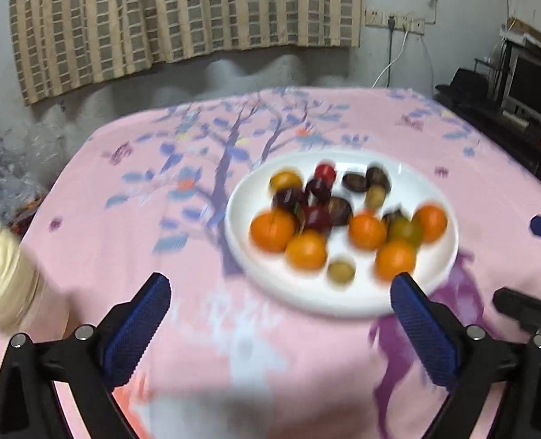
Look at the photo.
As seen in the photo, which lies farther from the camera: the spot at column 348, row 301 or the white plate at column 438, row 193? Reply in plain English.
The white plate at column 438, row 193 sits farther back.
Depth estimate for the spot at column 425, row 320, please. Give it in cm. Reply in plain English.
That's 7.8 cm.
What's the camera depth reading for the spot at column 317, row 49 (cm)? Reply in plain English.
It's 95.0 cm away.
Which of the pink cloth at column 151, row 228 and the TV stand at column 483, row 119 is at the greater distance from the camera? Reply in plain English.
The TV stand is farther.
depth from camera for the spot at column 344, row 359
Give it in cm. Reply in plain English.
The spot at column 344, row 359 sits about 19.5 cm away.
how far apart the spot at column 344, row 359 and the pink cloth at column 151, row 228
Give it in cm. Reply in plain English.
That's roughly 25.9 cm.
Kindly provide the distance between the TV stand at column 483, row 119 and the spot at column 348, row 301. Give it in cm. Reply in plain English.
approx 119.0 cm
